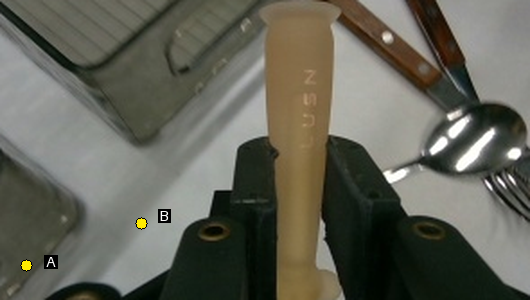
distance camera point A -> about 6.7 inches
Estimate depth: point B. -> about 7.6 inches
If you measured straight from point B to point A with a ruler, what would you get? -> about 2.0 inches
